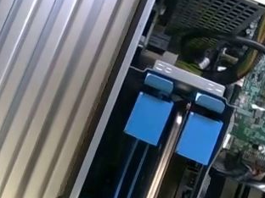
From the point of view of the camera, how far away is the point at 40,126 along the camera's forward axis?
1.157 ft

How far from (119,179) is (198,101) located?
0.073m

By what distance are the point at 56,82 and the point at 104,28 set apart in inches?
3.07

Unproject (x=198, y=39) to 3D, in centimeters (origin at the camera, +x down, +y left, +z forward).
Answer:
(-5.4, -5.9, 29.9)

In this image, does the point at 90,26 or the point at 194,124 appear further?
the point at 90,26

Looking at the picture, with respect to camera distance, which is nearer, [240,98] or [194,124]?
[194,124]

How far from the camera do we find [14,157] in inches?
13.80

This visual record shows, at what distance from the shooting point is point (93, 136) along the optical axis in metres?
0.181

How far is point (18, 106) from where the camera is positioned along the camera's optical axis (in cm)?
35.4

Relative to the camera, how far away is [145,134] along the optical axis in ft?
0.641

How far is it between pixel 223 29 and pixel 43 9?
0.203 meters

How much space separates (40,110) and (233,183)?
207mm

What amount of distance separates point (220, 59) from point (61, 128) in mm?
179

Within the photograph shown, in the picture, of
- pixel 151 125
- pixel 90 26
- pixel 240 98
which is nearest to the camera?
pixel 151 125

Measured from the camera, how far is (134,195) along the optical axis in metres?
0.214

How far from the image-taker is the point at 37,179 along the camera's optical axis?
1.146 ft

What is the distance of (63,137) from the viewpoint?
1.158 feet

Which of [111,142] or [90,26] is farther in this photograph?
[90,26]

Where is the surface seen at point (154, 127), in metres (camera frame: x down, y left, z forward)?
(0.017, -0.013, 0.196)

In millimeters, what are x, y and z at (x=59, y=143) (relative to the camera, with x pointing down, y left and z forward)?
(47, 77, 352)

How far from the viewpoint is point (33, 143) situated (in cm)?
35.1

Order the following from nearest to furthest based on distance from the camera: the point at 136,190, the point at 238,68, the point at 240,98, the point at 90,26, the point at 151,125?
the point at 151,125 → the point at 136,190 → the point at 238,68 → the point at 240,98 → the point at 90,26

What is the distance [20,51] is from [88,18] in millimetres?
82
